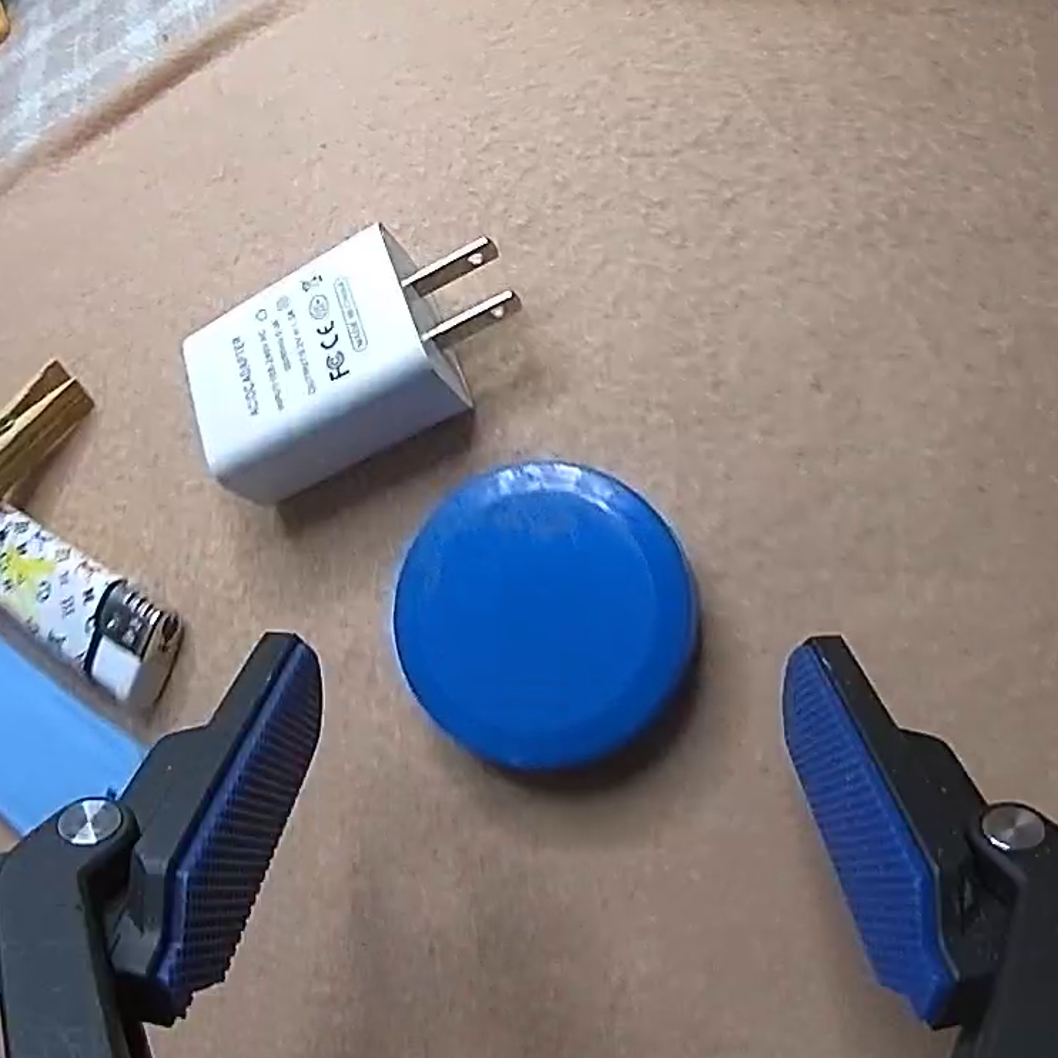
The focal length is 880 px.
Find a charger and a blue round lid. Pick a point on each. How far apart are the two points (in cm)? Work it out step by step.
Charger: pixel (334, 361), depth ≈ 15.1 cm
Blue round lid: pixel (541, 592), depth ≈ 13.8 cm
Gap in the image plane ≈ 5.2 cm
Depth gap = 15.1 − 13.8 = 1.3 cm
Distance = √(gap in the image plane² + depth gap²) = √(5.2² + 1.3²) = 5.4 cm
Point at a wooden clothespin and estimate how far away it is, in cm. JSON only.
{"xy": [33, 425], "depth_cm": 18.2}
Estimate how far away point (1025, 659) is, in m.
0.127
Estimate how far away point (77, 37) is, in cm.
25.6
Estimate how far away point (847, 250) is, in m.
0.157
